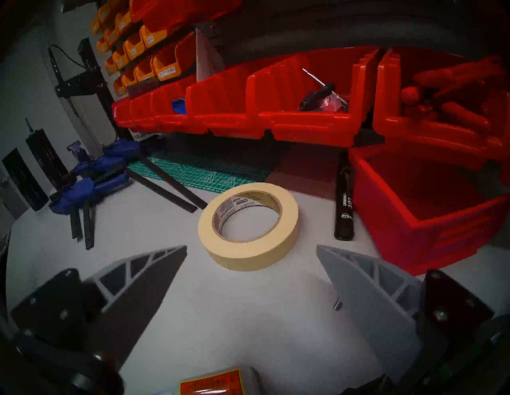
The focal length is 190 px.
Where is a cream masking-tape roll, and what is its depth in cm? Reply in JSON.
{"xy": [255, 254], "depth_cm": 17.6}
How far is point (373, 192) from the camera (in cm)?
15.0
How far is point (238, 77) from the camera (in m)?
0.284
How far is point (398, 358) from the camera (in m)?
0.046
